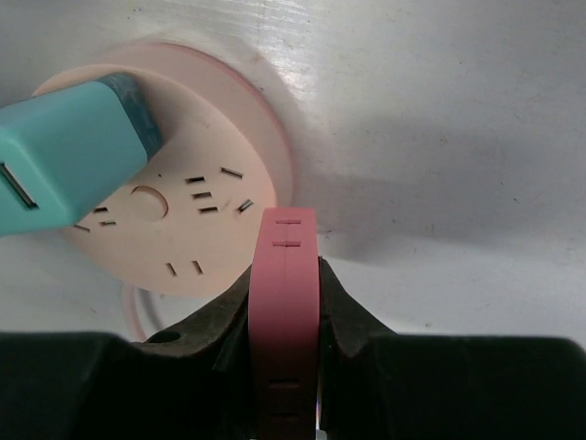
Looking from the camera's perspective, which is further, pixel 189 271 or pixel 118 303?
pixel 118 303

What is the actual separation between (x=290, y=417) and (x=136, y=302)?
158mm

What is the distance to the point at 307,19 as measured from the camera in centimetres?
12.3

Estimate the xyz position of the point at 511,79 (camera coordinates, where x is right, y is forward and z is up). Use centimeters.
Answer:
(7.1, 12.1, 4.6)

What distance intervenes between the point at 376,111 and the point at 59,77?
0.340ft

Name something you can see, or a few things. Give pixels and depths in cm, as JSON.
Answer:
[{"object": "teal block", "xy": [60, 165], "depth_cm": 8.8}, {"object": "flat pink-red plug", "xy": [285, 319], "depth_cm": 9.3}]

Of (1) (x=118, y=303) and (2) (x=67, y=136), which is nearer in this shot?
(2) (x=67, y=136)

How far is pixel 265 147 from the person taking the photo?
0.131 m

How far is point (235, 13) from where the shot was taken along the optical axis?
0.414 feet

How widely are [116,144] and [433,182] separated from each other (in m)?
0.112

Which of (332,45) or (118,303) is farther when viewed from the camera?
(118,303)

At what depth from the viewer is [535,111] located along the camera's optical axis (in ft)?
0.409

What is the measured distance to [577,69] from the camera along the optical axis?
115 mm

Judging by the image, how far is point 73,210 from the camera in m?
0.090

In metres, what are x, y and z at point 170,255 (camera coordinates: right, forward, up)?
(-0.050, 0.159, -0.015)

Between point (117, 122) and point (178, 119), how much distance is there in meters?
0.020

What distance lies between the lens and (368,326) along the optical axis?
0.085 meters

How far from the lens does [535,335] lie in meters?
0.182
